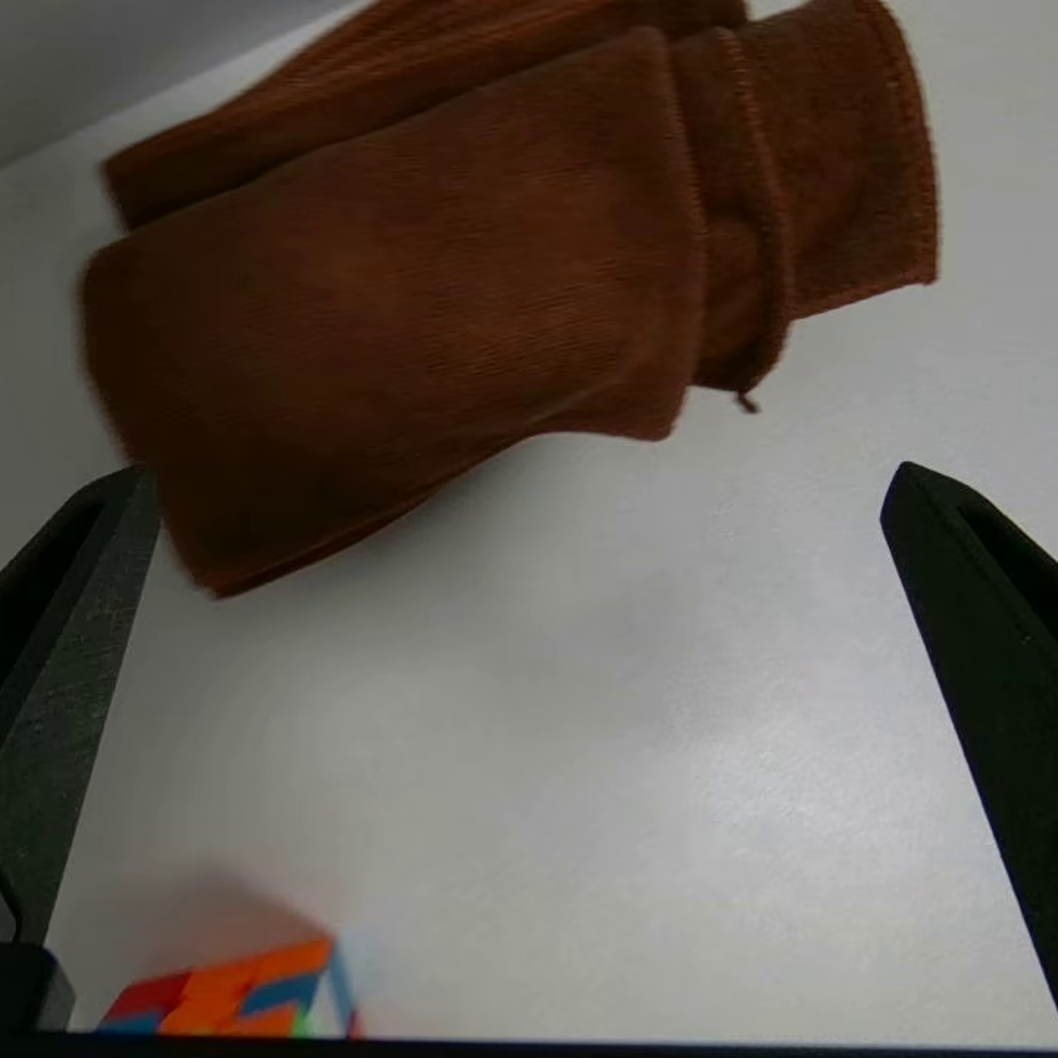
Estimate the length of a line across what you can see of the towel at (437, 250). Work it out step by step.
Physical span ≈ 15.9 cm
Endpoints: (90, 376), (917, 78)
Span in pixels = √((917 - 90)² + (376 - 78)²) = 879 px
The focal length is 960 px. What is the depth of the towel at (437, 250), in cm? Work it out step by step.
Distance = focal length · physical span / span in pixels = 960 · 15.9 / 879 = 17.4 cm
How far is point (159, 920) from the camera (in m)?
0.248
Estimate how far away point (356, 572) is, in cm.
25.1
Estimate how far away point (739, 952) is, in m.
0.246
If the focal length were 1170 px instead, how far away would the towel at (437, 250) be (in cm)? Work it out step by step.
Distance = focal length · physical span / span in pixels = 1170 · 15.9 / 879 = 21.2 cm
